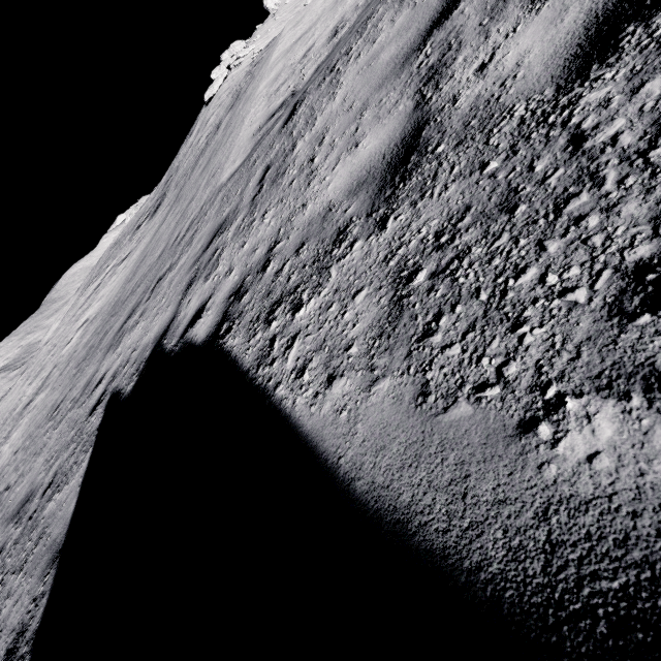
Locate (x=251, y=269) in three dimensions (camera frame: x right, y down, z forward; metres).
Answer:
(-0.81, -0.63, 3.40)

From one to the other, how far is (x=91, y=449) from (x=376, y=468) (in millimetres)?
4895

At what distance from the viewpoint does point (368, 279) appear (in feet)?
5.91

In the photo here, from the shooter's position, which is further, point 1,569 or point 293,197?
point 1,569

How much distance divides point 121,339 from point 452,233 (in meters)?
7.67

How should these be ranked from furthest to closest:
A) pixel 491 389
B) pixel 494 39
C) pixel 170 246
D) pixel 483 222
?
pixel 170 246
pixel 494 39
pixel 483 222
pixel 491 389

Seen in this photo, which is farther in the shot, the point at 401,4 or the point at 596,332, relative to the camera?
the point at 401,4

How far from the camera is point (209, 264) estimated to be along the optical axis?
4734 millimetres

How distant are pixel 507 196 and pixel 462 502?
1.18m

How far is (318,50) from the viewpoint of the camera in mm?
7809

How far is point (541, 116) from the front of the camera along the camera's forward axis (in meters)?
1.47

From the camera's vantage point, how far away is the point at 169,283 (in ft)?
20.9

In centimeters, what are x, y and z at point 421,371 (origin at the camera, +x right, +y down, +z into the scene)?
(34, 15, 123)

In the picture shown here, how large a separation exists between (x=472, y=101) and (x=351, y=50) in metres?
3.36

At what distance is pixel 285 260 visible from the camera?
9.27ft

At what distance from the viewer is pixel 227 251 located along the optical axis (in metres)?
4.34

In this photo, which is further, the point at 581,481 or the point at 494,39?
the point at 494,39

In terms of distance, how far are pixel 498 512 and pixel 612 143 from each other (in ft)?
4.15

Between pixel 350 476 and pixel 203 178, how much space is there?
11.1 metres

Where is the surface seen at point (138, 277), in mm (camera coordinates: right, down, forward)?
(-6395, -1775, 11031)

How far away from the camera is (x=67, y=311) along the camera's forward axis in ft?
122

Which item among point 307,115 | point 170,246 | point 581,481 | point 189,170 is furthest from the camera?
point 189,170

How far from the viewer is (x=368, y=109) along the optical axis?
3020 millimetres
